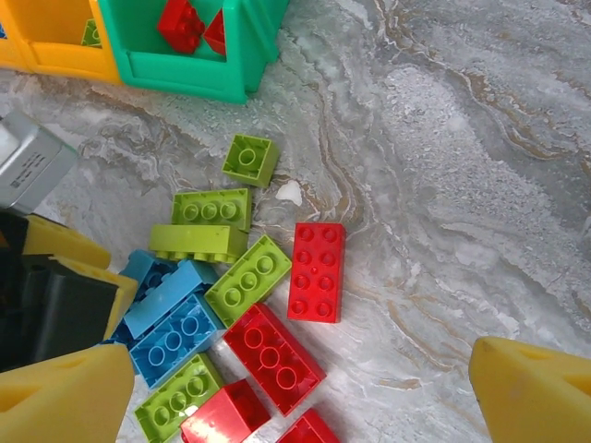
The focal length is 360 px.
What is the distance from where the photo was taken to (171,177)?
308 millimetres

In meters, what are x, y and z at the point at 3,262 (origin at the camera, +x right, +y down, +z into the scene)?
(-0.145, 0.020, 0.176)

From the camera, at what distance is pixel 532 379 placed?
7.1 cm

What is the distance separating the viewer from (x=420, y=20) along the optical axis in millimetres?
277

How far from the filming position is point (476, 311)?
0.218 m

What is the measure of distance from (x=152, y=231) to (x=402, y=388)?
199 mm

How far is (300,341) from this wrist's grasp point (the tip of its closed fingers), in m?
0.157

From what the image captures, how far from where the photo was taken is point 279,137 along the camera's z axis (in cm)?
28.7

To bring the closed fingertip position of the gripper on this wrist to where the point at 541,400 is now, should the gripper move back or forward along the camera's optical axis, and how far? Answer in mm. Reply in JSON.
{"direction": "back", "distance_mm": 25}

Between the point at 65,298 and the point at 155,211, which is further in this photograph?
the point at 155,211

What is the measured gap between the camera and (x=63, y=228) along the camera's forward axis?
0.816 feet

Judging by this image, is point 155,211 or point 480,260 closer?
point 480,260

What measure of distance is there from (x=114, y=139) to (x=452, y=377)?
338mm

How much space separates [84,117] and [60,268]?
0.753 feet

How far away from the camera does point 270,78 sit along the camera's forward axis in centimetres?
30.4

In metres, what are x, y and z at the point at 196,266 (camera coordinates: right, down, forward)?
(-0.069, 0.030, 0.248)

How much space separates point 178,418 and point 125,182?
0.657 ft

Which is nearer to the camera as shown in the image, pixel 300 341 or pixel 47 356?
pixel 47 356

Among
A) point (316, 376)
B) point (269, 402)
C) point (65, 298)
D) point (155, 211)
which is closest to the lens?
point (65, 298)

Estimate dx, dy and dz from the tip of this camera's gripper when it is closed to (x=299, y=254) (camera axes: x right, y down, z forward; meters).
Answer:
(0.001, -0.014, 0.145)

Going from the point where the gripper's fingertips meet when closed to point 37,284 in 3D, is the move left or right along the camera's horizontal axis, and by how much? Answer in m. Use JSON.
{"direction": "left", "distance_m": 0.129}

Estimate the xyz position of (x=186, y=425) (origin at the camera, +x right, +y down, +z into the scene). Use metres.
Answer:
(-0.067, 0.124, 0.219)

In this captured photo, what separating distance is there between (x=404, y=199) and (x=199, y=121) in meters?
0.187

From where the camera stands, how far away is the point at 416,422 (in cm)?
21.3

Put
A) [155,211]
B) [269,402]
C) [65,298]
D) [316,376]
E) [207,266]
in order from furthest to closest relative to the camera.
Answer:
[155,211]
[207,266]
[269,402]
[316,376]
[65,298]

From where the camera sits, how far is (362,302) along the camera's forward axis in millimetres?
239

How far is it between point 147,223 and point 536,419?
0.961 feet
